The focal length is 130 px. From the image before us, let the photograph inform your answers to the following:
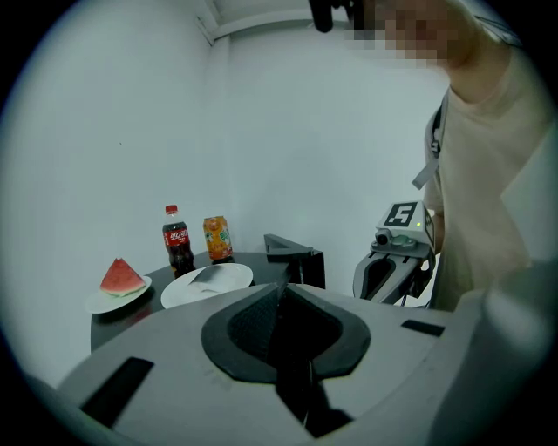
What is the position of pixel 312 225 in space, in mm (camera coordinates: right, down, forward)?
(154, 18, 655)

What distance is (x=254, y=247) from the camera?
2.268ft

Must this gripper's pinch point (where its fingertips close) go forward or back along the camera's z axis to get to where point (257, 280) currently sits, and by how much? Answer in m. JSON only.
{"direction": "forward", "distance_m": 0.103}

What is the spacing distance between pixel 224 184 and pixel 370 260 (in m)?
0.69

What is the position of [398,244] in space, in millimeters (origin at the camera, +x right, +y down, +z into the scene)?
(181, 36, 165)

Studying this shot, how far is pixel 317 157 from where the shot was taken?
618mm

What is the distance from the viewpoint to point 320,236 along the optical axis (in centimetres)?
65.8

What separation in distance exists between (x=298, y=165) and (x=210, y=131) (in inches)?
20.22

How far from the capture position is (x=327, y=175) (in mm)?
625

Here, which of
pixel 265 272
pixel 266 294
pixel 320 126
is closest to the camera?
pixel 266 294

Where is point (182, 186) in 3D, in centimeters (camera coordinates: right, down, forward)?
(-40.6, -14.2, 45.4)

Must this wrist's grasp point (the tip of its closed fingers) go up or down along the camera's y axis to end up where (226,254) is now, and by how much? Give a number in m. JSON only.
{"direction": "down", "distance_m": 0.033}

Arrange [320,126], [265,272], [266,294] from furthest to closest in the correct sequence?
[320,126] → [265,272] → [266,294]

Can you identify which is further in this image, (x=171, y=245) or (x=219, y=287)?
(x=171, y=245)

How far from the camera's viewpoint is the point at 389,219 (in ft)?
0.64

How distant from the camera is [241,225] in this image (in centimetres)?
68.3

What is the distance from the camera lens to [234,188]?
0.67 meters

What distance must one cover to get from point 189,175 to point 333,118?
30.72 inches

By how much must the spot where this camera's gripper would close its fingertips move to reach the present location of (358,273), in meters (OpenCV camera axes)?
(0.115, 0.029, 0.076)

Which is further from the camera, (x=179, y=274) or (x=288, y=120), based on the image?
(x=288, y=120)

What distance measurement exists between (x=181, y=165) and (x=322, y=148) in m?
0.66

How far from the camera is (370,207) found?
2.046 ft

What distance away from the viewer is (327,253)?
0.67 metres

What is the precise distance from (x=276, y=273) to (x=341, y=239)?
0.53 m

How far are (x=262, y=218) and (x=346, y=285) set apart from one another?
612mm

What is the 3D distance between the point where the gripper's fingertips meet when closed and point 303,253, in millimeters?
177

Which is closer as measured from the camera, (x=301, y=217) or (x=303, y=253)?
(x=303, y=253)
